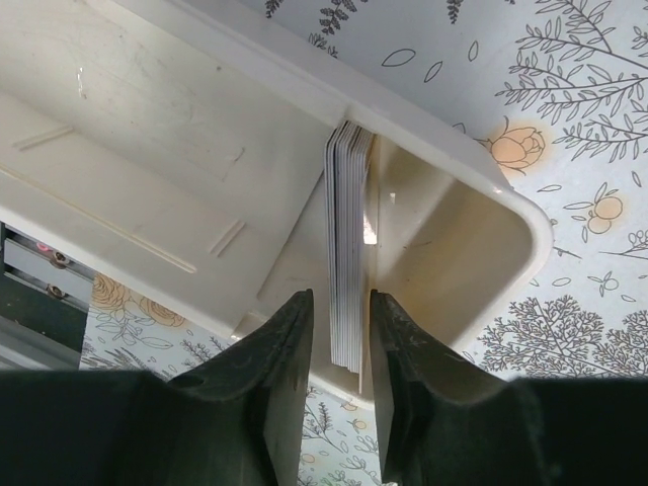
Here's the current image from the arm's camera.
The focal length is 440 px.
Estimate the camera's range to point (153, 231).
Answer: About 6.8 inches from the camera.
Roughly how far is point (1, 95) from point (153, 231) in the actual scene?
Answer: 3.7 inches or so.
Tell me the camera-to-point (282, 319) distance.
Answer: Approximately 4.4 inches.
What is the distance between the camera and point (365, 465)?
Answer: 10.9 inches, roughly.
